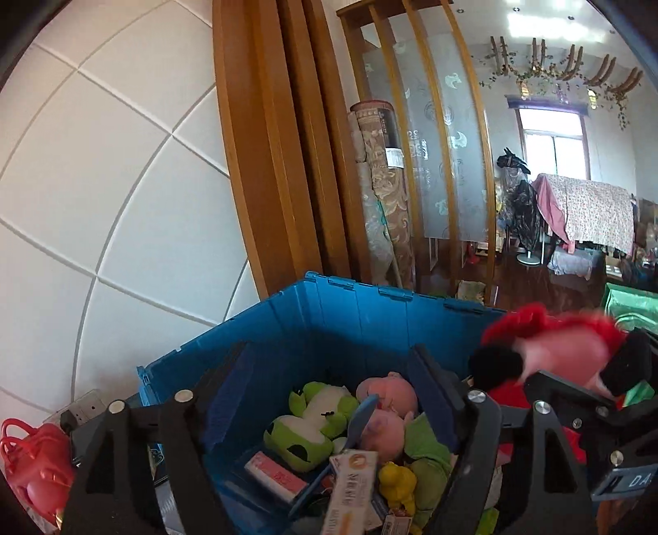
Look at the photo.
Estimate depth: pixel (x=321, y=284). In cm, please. 51.3 centimetres
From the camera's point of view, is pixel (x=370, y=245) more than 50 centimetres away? Yes
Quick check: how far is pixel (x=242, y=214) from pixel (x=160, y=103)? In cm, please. 42.6 centimetres
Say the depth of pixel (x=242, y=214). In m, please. 0.643 metres
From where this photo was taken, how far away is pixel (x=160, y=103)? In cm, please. 44.9 centimetres
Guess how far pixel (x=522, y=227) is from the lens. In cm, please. 256.0 centimetres
